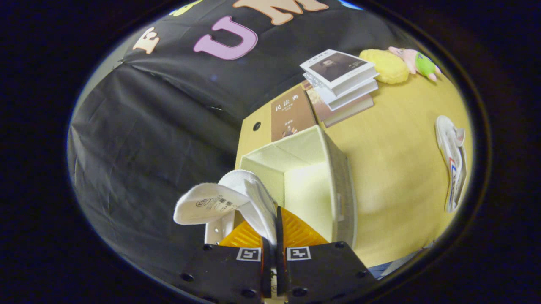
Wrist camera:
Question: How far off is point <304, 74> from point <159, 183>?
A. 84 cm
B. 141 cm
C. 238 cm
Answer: A

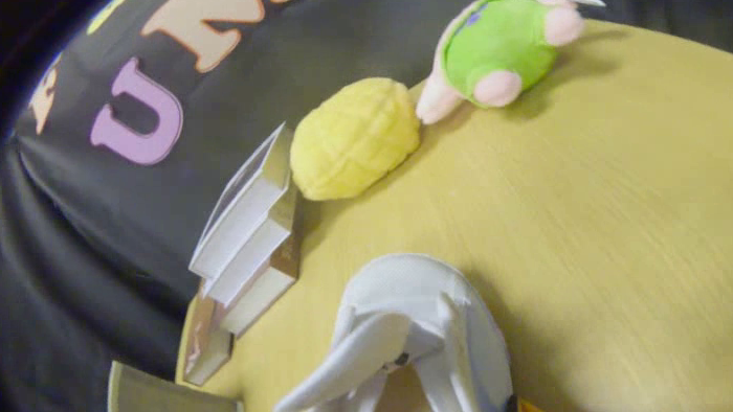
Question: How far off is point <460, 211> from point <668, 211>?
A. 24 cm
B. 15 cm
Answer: B

